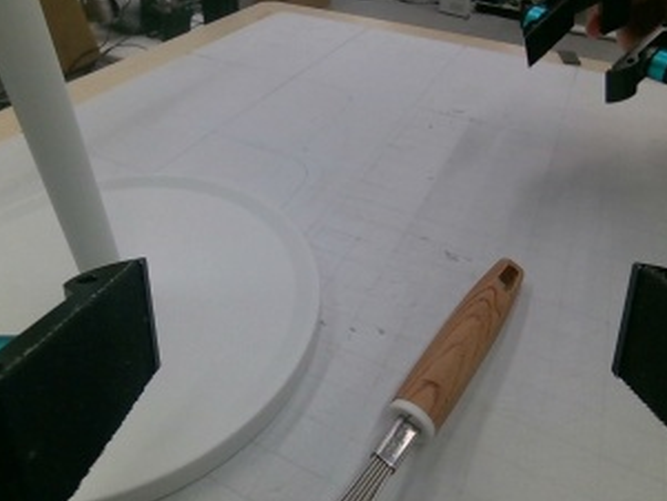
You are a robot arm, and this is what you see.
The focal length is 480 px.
Input: How much farther from the camera is the spot at <481, 422> than the stand located at <45, 131>? Measure in centimeters. No need to be exact. Format: JSON
Output: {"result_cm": 3}
Input: How much farther from the camera is the spot at <118, 229> than the whisk located at <444, 369>? Measure in centimeters. No need to be exact. Format: JSON
Output: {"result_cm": 8}
Input: How much farther from the camera is the spot at <619, 271> than the spot at <486, 486>? Measure in centimeters. No need to be exact. Format: JSON
Output: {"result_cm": 10}
Input: How much farther from the camera is the spot at <231, 160> than the spot at <628, 482>? Measure in centimeters. No need to be exact. Format: JSON
Output: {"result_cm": 17}
